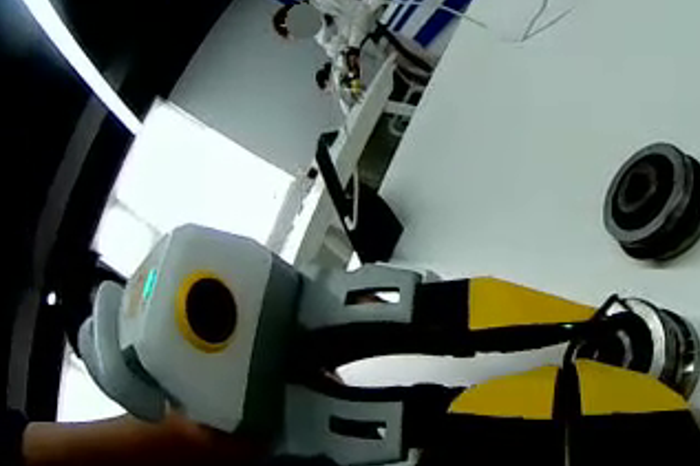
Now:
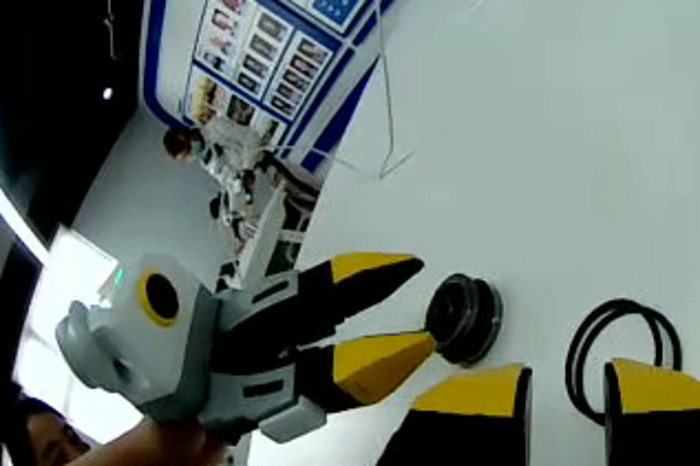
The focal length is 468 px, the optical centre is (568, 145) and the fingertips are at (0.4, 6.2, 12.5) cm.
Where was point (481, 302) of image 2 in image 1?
[696, 183]
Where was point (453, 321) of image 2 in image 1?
[656, 204]
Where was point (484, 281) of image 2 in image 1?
[695, 159]
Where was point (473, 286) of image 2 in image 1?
[686, 161]
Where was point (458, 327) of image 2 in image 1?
[663, 211]
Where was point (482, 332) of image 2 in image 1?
[691, 223]
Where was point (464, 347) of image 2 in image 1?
[666, 240]
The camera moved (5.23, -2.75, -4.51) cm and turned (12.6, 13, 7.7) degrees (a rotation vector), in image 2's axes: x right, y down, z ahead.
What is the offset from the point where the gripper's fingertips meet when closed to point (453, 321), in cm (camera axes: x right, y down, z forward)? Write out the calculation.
In image 1: (656, 204)
Lens distortion: too large to triangulate
Depth ≈ 20.1 cm
Right of the camera ≈ -5.3 cm
Down from the camera ≈ 8.1 cm
Offset = (right, down, depth) - fingertips = (-5.3, 8.1, 20.1) - (0.4, 6.2, 12.5) = (-5.7, 1.9, 7.6) cm
Would closing now pinch that exact spot? no
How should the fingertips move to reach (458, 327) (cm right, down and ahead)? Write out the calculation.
In image 1: (663, 211)
Lens distortion: too large to triangulate
Depth ≈ 19.8 cm
Right of the camera ≈ -5.0 cm
Down from the camera ≈ 8.4 cm
Offset = (right, down, depth) - fingertips = (-5.0, 8.4, 19.8) - (0.4, 6.2, 12.5) = (-5.4, 2.2, 7.3) cm
Would closing now pinch that exact spot? no
